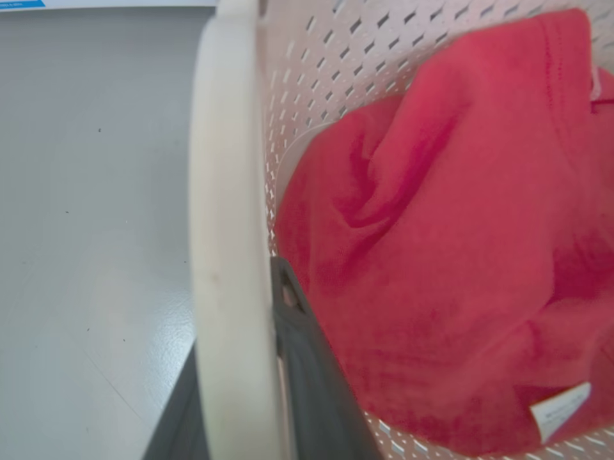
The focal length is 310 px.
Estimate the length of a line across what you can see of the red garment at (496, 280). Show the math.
Real size ≈ 15.3 cm
Endpoints: (428, 61), (534, 402)
Size in pixels = sqrt((534 - 428)^2 + (402 - 61)^2) = 357 px
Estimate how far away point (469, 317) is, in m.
0.118
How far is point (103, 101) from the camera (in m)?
0.193
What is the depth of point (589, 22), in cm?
11.9
